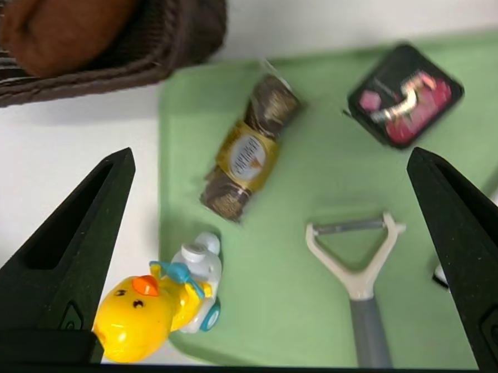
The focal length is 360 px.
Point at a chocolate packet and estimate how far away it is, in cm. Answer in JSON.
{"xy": [247, 157], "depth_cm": 27.0}
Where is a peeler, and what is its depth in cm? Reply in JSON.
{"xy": [358, 280], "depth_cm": 25.8}
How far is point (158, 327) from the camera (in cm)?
24.5
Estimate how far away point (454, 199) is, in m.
0.098
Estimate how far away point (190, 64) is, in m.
0.299
